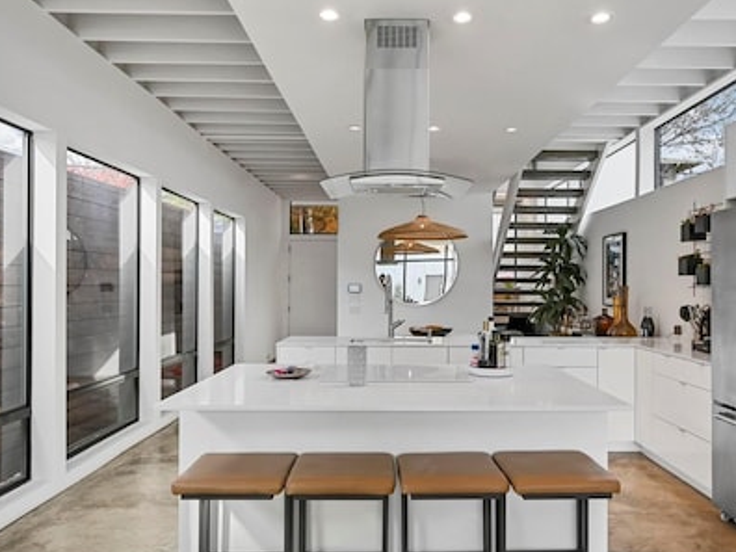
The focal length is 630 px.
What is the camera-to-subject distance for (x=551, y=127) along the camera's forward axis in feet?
15.3

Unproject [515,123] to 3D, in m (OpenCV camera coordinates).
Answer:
(1.09, -1.11, 4.58)

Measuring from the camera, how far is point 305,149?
749 cm

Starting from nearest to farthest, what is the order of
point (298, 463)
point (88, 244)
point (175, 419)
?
1. point (298, 463)
2. point (88, 244)
3. point (175, 419)

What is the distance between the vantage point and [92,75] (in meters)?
4.39

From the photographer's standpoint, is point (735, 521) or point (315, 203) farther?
point (315, 203)

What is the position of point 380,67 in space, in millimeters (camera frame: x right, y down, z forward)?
(60, -974, 2960)

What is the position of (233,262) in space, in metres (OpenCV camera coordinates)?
(-1.83, -0.18, 8.70)

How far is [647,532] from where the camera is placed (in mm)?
3381

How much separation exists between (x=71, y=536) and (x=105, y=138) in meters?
2.66

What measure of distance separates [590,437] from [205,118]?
484cm

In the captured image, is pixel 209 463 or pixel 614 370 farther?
pixel 614 370

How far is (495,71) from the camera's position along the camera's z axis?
355 centimetres

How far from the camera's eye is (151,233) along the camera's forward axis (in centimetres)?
550

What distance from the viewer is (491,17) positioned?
286cm

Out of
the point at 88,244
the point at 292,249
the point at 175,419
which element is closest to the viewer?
the point at 88,244

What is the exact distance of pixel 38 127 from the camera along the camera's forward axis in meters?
3.86

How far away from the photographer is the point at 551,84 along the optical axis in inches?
148

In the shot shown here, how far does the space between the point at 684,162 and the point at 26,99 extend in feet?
16.6

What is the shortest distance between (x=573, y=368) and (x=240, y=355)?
5097 mm

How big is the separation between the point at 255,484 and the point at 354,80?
2.37 m

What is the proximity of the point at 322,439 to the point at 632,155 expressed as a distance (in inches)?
206

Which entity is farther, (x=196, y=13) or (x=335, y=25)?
(x=196, y=13)
